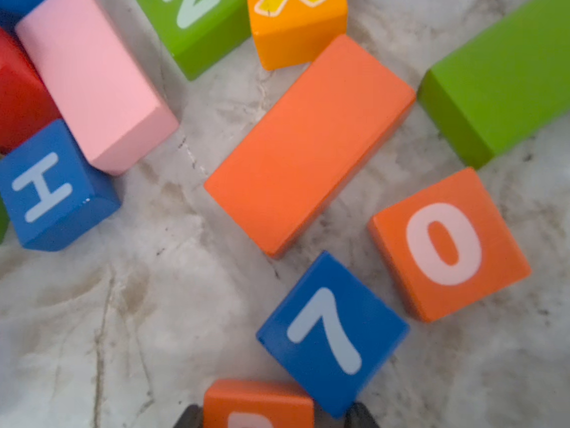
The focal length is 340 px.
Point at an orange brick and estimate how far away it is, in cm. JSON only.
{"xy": [454, 256], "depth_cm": 8.5}
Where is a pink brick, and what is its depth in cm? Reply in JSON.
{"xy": [117, 114], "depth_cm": 10.6}
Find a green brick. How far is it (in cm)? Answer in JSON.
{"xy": [214, 29], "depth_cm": 10.8}
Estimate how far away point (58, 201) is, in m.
0.104
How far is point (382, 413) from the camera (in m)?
0.096
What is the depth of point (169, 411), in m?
0.105
